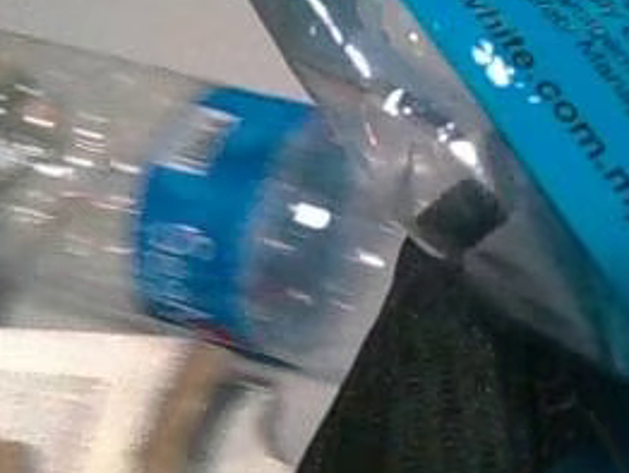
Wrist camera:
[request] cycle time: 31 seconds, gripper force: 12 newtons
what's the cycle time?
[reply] the cycle time is 31 seconds.
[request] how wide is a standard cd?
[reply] a standard cd is 12 centimeters across.
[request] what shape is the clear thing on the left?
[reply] it's roughly a cylinder, lying on its side.
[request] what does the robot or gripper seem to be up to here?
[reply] it looks like it's reaching in close to some plastic-packaged items, maybe to pick one up.
[request] What's the depth to the blue label near (x=147, y=222), in mm?
[reply] 179
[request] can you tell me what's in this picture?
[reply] it's a blurry close-up of a clear plastic bottle with a blue band, next to some shiny clear plastic with a bright blue printed part and something dark in front.
[request] Report the point-to-point distance between pixel (x=514, y=123) and the blue label near (x=147, y=222). In mm, please.
[reply] 123
[request] How far from the camera would you say the spot near (x=481, y=44) is, in mm?
[reply] 66
